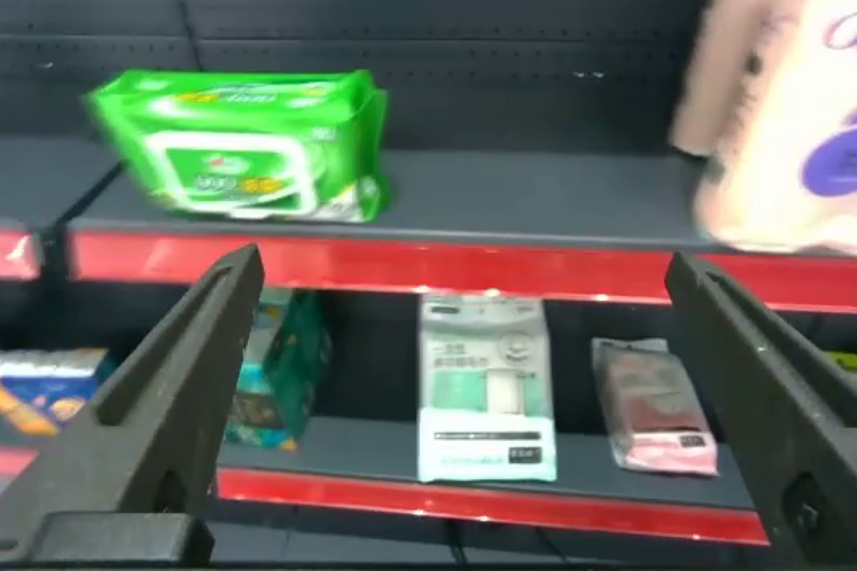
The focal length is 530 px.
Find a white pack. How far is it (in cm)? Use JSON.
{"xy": [486, 386], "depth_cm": 66.0}
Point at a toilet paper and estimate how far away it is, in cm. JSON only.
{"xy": [824, 129], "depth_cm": 32.0}
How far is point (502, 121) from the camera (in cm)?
53.6
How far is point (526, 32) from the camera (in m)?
0.55
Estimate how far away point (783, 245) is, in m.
0.38
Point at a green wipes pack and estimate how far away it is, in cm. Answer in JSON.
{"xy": [237, 145], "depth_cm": 35.5}
